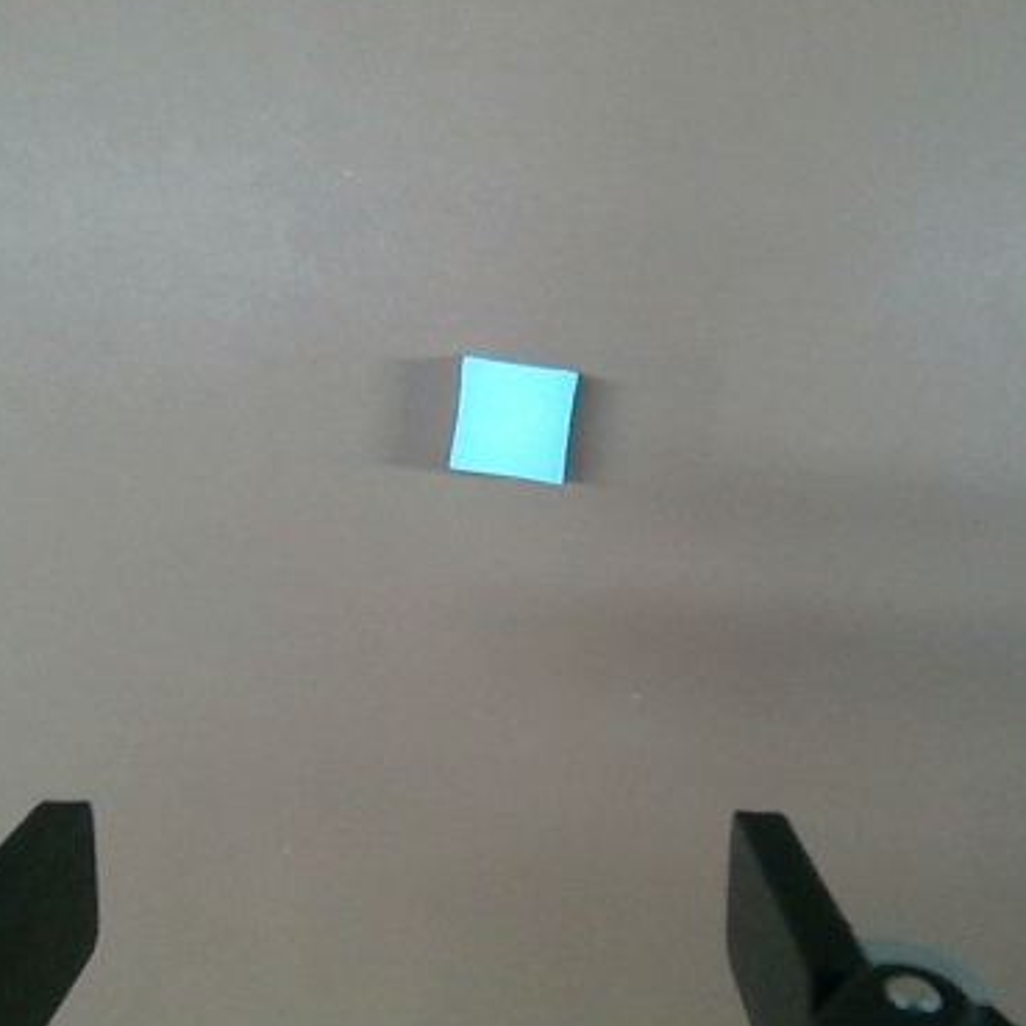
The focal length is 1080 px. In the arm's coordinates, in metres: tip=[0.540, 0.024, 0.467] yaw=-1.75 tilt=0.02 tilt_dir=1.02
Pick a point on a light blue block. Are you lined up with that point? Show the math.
Light blue block: pixel (515, 418)
Going straight down, the gripper lands at: (478, 506)
Error right in the picture ≈ 0.022 m
Error up in the picture ≈ 0.054 m
Picture right, in the arm's axes = (cos(yaw), sin(yaw)) = (cos(-1.75), sin(-1.75)) = (-0.178, -0.984)
Picture up, in the arm's axes = (-sin(yaw), cos(yaw)) = (0.984, -0.178)
Move = error right × picture right + error up × picture up = 0.022 × (-0.178, -0.984) + 0.054 × (0.984, -0.178) = (0.049, -0.031) m
Goal = tip + move = (0.540, 0.024) + (0.049, -0.031) = (0.589, -0.007) m
Length of the move = √(0.049² + (-0.031)²) = 0.058 m
Lined up (within 0.02 m)? 0.058 ≥ 0.02, so no
